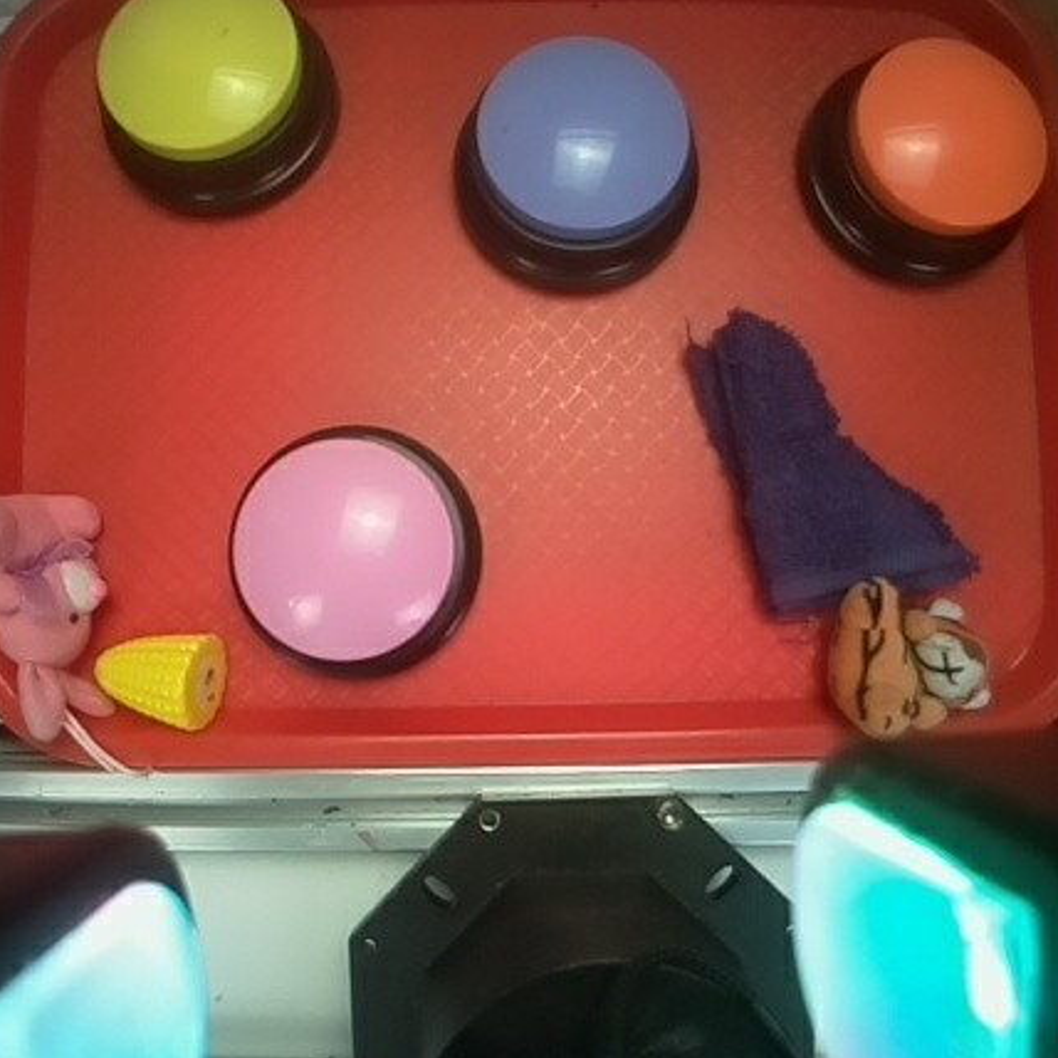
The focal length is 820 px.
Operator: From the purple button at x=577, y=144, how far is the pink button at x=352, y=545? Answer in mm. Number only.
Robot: 152
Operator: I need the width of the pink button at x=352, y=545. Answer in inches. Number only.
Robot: 3.2
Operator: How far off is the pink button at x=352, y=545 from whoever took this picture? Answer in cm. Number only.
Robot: 26.2
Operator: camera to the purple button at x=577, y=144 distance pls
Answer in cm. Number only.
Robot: 26.6
